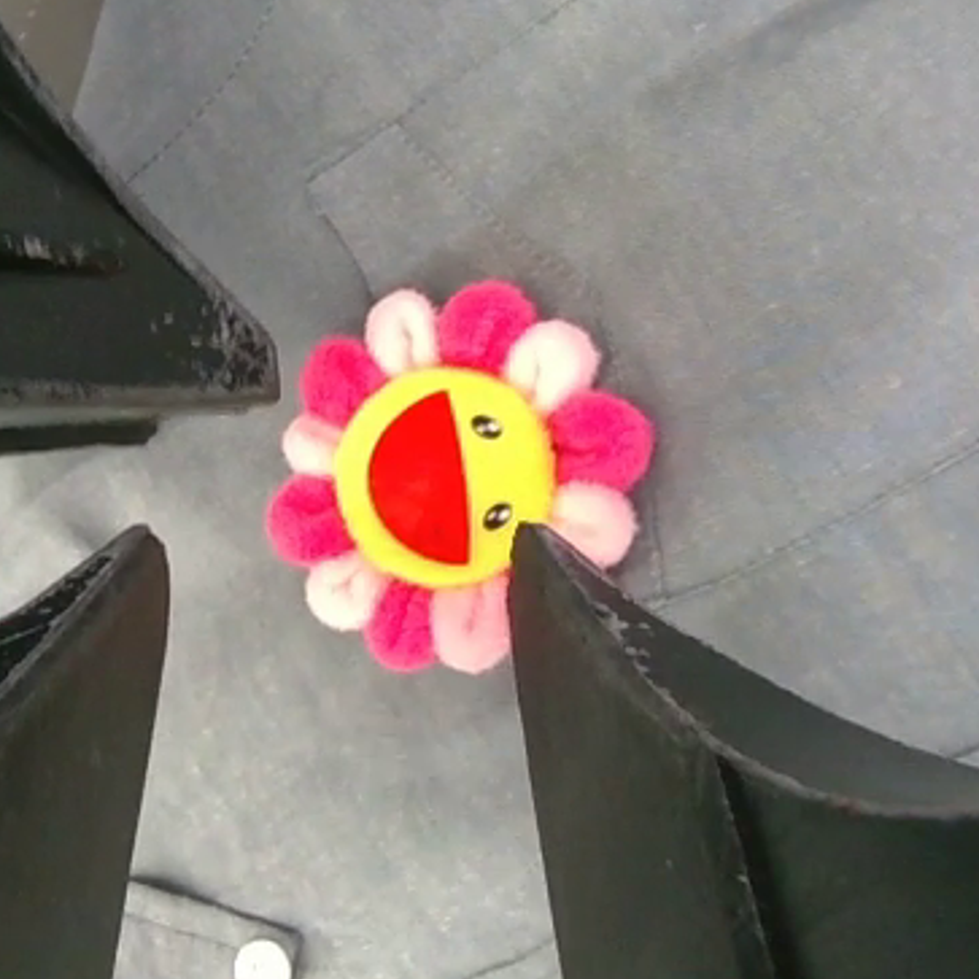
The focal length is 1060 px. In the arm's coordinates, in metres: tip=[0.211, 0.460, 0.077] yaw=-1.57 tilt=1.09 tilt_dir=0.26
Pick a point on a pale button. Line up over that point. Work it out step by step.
Pale button: pixel (265, 966)
Going straight down, the gripper lands at: (449, 546)
Offset right in the picture ≈ -0.046 m
Offset up in the picture ≈ -0.083 m
Picture right, in the arm's axes = (cos(yaw), sin(yaw)) = (cos(-1.57), sin(-1.57)) = (0.001, -1.000)
Picture up, in the arm's axes = (-sin(yaw), cos(yaw)) = (1.000, 0.001)
Move = offset right × picture right + offset up × picture up = -0.046 × (0.001, -1.000) + (-0.083) × (1.000, 0.001) = (-0.083, 0.046) m
Target = tip + move = (0.211, 0.460) + (-0.083, 0.046) = (0.128, 0.506) m
Length of the move = √((-0.083)² + 0.046²) = 0.095 m
Lined up before moving (within 0.02 m)? 0.095 ≥ 0.02, so no
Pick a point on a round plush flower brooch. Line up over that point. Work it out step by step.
Round plush flower brooch: pixel (457, 427)
Going straight down, the gripper lands at: (449, 546)
Offset right in the picture ≈ 0.001 m
Offset up in the picture ≈ 0.021 m
Picture right, in the arm's axes = (cos(yaw), sin(yaw)) = (cos(-1.57), sin(-1.57)) = (0.001, -1.000)
Picture up, in the arm's axes = (-sin(yaw), cos(yaw)) = (1.000, 0.001)
Move = offset right × picture right + offset up × picture up = 0.001 × (0.001, -1.000) + 0.021 × (1.000, 0.001) = (0.021, -0.001) m
Target = tip + move = (0.211, 0.460) + (0.021, -0.001) = (0.232, 0.459) m
Length of the move = √(0.021² + (-0.001)²) = 0.021 m
Lined up before moving (within 0.02 m)? 0.021 ≥ 0.02, so no
